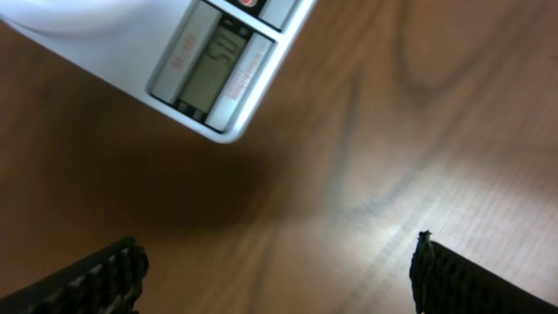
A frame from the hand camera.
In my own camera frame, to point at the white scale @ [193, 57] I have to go up.
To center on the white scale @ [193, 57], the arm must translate left.
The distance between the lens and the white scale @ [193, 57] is 17.3 centimetres.
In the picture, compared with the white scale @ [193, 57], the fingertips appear lower.
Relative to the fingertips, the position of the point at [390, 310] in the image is lower.
